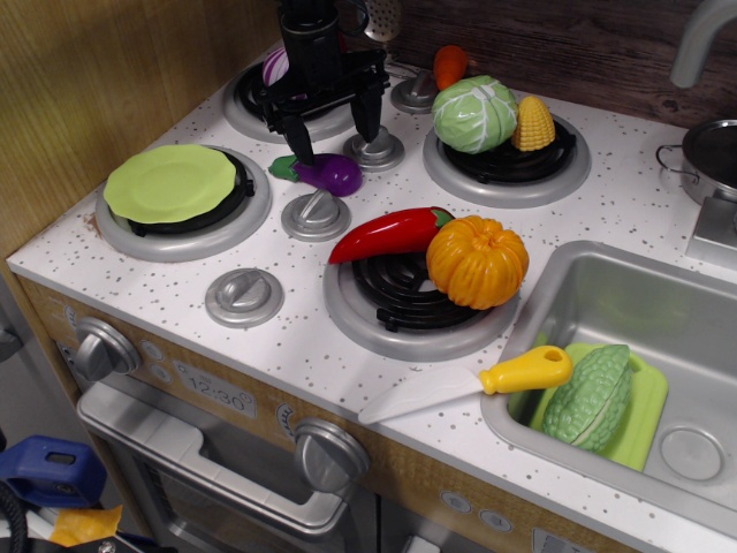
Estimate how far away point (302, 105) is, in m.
0.524
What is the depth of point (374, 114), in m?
0.542
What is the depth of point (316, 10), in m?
0.463
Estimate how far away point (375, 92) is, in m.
0.528
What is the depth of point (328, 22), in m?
0.474
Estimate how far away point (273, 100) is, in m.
0.503
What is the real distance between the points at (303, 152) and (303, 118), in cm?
2.9
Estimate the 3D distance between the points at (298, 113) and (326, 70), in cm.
3.8
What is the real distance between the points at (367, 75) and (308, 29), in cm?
6.9
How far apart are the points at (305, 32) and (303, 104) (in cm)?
6.6
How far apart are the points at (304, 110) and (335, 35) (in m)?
0.062
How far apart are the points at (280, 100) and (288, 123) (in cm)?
1.7
